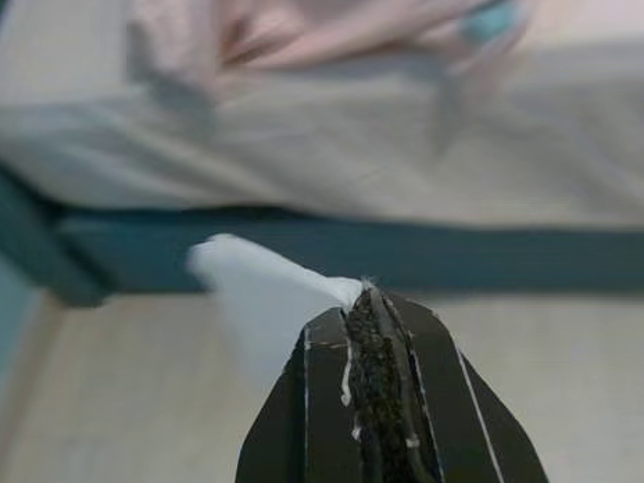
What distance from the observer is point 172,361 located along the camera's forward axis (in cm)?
86.7

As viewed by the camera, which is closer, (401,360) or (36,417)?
(401,360)

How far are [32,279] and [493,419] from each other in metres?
0.95

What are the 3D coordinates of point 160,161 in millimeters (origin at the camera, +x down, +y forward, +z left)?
(-87, 624, 178)

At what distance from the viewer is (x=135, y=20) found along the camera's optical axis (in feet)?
1.65

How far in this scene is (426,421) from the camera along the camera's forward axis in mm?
66

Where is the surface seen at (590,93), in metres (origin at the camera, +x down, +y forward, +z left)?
(-0.128, 0.500, -0.233)

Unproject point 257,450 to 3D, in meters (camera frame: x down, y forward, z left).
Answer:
(0.025, 0.067, 0.008)

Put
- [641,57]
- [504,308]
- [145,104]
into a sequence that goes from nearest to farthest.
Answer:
[641,57]
[145,104]
[504,308]

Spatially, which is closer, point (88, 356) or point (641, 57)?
point (641, 57)

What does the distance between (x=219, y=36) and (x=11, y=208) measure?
43.2 centimetres

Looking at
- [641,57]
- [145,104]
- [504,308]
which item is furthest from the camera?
[504,308]

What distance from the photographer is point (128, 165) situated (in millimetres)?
640

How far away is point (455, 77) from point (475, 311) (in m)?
0.45

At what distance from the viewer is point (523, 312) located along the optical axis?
840 mm

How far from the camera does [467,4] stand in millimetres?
442

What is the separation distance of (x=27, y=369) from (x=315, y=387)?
0.94 meters

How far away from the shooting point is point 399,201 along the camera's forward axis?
61.9 cm

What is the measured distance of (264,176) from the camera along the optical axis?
2.021 ft

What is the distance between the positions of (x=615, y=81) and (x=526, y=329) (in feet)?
1.41

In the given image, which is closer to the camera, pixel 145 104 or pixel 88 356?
pixel 145 104

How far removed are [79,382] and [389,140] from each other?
63.6cm

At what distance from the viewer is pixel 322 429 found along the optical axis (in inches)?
2.59
